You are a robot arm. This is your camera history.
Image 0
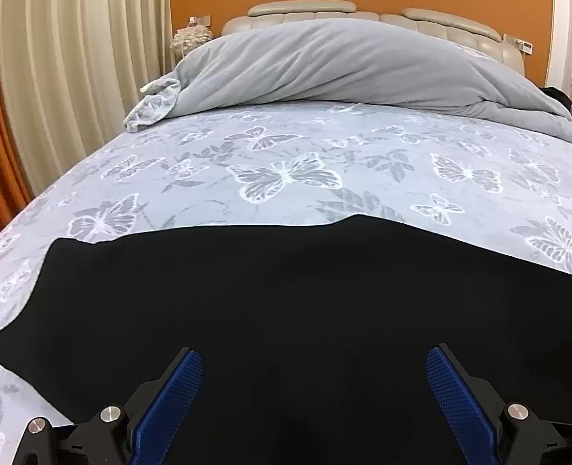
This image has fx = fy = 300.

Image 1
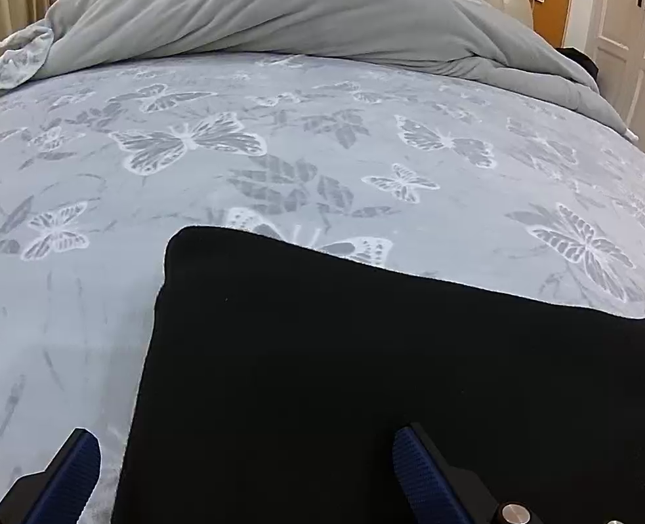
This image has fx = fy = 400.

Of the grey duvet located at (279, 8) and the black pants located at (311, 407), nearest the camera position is the black pants.
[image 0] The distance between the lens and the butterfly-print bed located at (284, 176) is 42 cm.
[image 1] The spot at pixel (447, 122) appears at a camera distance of 53 cm.
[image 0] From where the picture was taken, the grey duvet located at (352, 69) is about 74 cm away.
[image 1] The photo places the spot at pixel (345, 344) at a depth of 14 cm.
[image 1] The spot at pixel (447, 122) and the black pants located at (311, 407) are 51 cm apart.
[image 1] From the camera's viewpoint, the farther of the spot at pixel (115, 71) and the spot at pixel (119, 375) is the spot at pixel (115, 71).
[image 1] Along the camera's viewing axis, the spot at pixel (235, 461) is 11 cm out.
